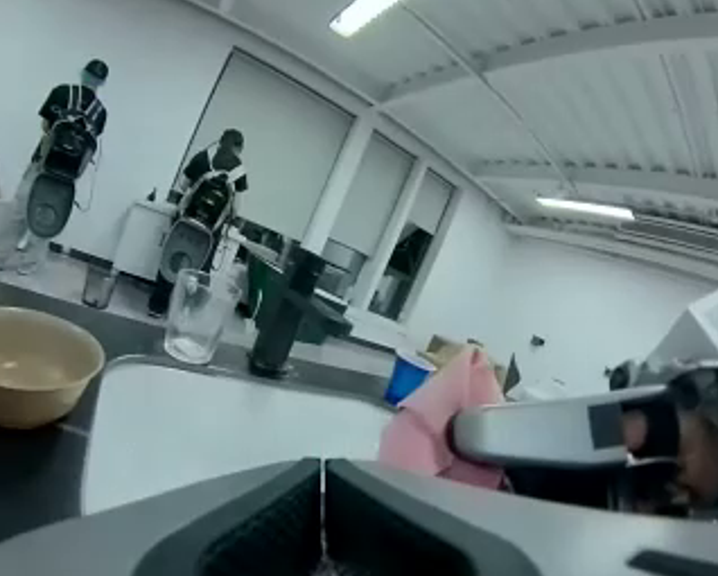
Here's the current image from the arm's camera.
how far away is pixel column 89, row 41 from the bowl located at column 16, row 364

They're about 3.73m apart.

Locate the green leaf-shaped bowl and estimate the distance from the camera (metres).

I can't find the green leaf-shaped bowl in this picture.

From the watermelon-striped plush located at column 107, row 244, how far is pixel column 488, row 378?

I can't see the watermelon-striped plush here.

